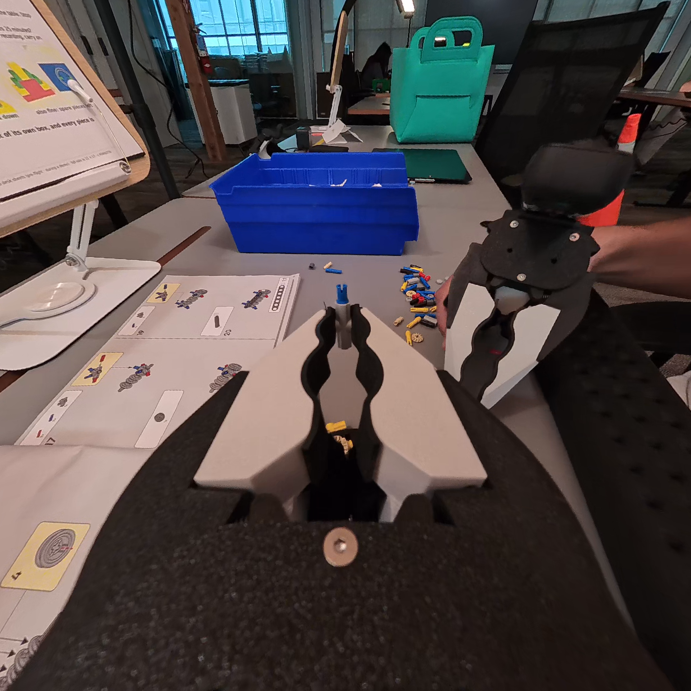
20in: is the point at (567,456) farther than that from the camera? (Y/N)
N
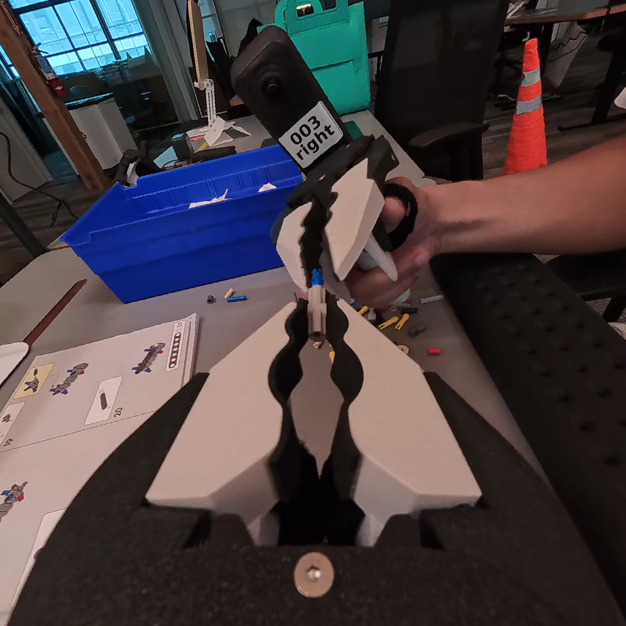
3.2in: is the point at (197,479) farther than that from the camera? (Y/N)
N
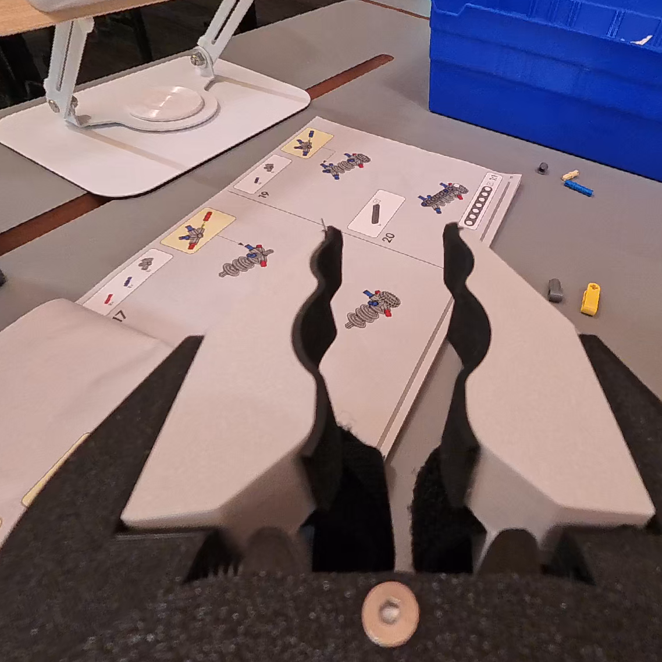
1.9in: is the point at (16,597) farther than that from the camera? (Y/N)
Y
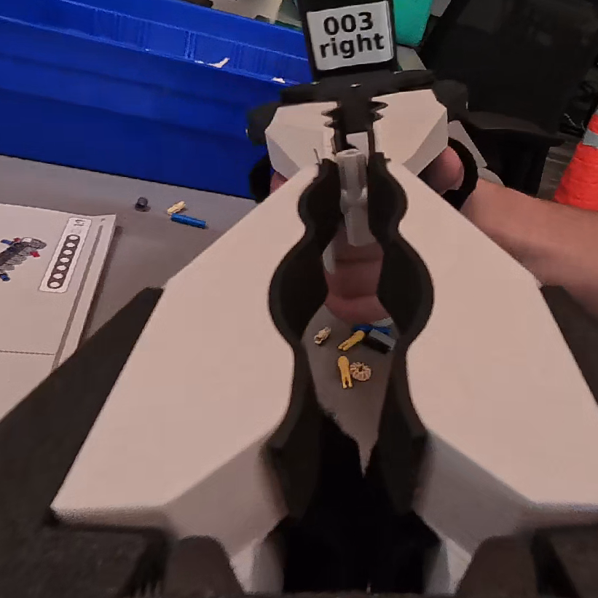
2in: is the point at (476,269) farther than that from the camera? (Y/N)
Y
